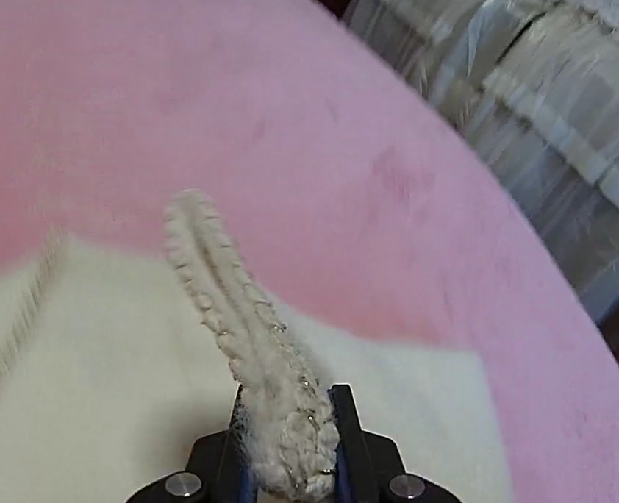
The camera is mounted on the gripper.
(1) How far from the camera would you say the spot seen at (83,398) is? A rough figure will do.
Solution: 25 centimetres
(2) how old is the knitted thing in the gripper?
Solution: i can't tell its age from the photo.
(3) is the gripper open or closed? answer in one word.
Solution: closed
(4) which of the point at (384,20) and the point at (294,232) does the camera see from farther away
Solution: the point at (384,20)
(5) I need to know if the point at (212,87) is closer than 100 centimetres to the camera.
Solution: yes
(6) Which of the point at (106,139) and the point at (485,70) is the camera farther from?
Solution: the point at (485,70)
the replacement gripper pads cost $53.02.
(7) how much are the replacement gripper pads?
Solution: they're $53.02
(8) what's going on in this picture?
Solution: a black gripper is holding a piece of cream knitted material above a pink surface with cream fabric on it.
